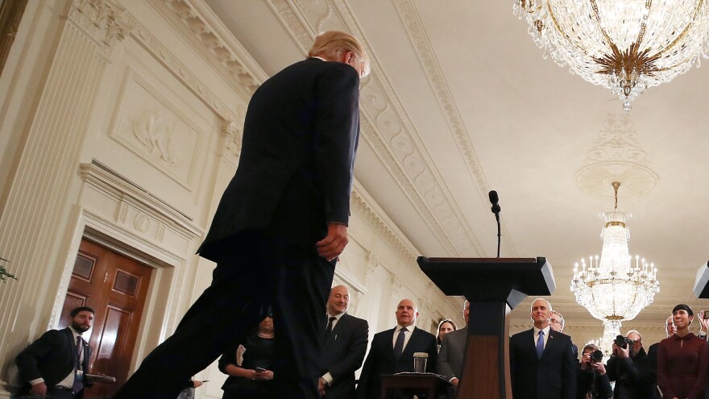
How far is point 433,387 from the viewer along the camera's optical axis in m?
4.51

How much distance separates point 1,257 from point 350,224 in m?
6.43

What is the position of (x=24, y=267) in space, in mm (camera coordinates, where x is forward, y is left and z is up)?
(4672, 2373, -487)

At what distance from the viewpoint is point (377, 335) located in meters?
5.72

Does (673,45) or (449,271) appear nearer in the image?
(449,271)

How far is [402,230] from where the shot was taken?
12695 mm

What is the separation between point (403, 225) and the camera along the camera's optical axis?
40.9ft

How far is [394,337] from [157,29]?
11.9 feet

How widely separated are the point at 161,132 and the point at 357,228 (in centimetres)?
504

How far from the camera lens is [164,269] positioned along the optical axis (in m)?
6.38

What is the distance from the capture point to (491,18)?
273 inches

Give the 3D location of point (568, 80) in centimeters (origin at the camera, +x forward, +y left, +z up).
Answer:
(775, -255, 142)

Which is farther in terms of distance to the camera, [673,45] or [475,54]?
[475,54]

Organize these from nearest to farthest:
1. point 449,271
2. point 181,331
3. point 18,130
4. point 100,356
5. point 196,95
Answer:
1. point 181,331
2. point 449,271
3. point 18,130
4. point 100,356
5. point 196,95

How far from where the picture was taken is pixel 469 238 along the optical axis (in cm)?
1285

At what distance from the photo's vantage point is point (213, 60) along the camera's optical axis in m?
7.01

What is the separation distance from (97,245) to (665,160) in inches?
304

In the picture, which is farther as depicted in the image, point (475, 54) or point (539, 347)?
point (475, 54)

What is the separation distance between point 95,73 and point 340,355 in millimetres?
3082

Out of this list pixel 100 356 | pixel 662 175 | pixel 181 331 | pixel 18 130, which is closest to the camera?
pixel 181 331

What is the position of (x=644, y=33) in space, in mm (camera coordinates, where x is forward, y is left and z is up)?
(5016, -2242, 1281)

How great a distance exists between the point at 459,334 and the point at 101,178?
129 inches

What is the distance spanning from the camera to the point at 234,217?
190 cm
